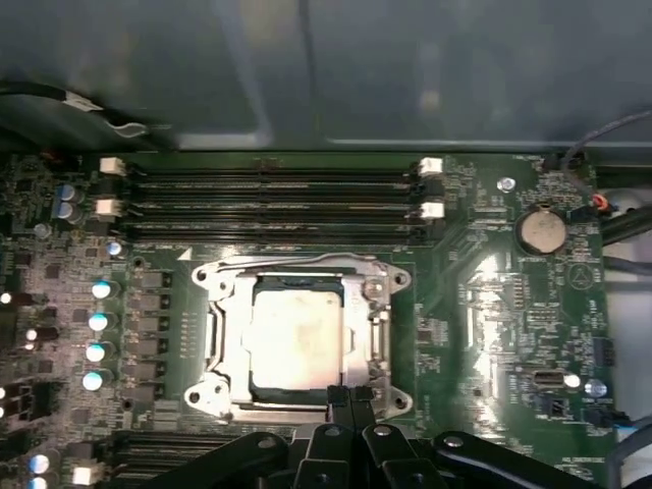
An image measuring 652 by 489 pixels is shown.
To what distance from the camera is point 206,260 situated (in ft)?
0.637

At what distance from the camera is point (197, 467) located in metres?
0.094

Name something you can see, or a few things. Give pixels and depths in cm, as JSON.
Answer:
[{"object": "cpu cover", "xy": [229, 341], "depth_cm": 18.3}, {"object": "green motherboard", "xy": [489, 307], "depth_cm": 18.7}]

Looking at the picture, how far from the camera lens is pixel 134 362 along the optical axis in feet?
0.615

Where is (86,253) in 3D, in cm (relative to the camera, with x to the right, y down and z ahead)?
(-11.6, 0.2, 19.7)

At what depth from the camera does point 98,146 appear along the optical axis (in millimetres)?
201

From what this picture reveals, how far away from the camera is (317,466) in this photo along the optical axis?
0.296ft

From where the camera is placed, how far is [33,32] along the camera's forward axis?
12.4 centimetres

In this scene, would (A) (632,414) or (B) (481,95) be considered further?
(A) (632,414)

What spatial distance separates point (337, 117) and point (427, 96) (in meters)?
0.038

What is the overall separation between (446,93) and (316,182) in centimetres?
7.3

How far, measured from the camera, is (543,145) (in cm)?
19.1

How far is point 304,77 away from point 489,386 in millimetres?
153

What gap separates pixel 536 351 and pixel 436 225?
7.5 centimetres

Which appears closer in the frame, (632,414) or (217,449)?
(217,449)

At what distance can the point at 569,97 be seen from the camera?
151 mm

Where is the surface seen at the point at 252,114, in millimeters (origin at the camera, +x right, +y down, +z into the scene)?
(-30, -57, 172)

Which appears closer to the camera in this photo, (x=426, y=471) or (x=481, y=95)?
(x=426, y=471)
